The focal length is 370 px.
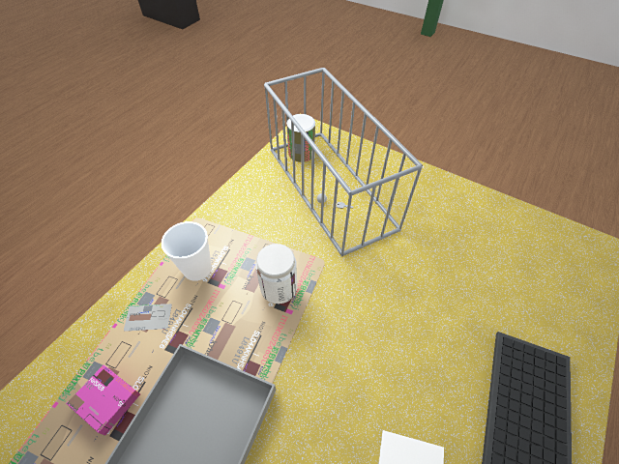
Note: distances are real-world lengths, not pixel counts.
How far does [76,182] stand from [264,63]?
148.3 centimetres

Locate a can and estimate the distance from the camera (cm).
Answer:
(309, 129), 94.4 cm

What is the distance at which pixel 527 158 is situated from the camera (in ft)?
6.736

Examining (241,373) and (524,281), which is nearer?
(241,373)

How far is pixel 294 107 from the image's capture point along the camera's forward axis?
231.9 cm

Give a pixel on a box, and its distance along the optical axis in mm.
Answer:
(103, 400), 623 mm

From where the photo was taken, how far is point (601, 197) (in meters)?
1.877

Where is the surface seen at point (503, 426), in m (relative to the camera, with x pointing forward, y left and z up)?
(0.617, -0.323, -0.325)

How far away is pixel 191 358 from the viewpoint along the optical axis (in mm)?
692

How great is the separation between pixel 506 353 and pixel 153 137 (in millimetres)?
2071

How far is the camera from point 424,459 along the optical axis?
59.8 centimetres

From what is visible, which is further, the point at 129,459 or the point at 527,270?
the point at 527,270

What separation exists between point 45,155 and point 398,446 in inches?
89.82

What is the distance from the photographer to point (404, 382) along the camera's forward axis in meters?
0.675

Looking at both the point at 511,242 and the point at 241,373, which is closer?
the point at 241,373

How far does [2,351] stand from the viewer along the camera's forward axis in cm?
138.3

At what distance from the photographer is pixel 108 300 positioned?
769 mm

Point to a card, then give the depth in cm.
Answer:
[148, 317], 74.3 cm

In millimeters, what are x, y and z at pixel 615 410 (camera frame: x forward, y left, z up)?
(1276, -1057, -616)

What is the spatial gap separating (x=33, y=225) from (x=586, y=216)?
8.706 feet

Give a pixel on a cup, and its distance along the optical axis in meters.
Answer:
(187, 245), 0.792 meters
